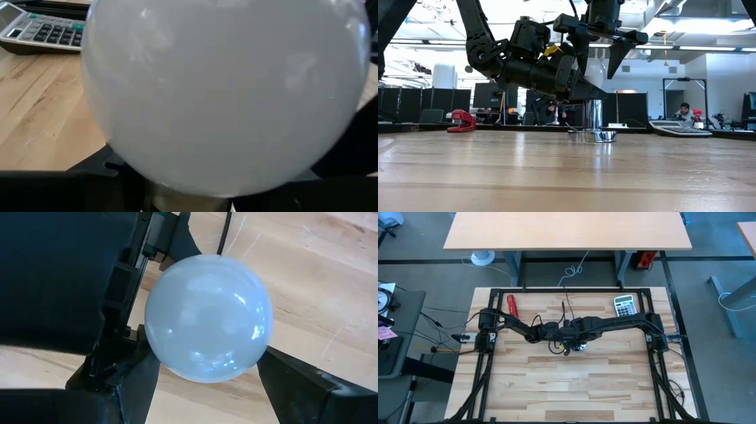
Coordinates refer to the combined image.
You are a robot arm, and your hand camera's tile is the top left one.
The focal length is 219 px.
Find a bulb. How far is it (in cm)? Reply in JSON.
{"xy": [222, 71], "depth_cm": 4.6}
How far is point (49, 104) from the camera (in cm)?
18.4
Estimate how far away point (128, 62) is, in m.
0.05
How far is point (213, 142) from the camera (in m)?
0.05
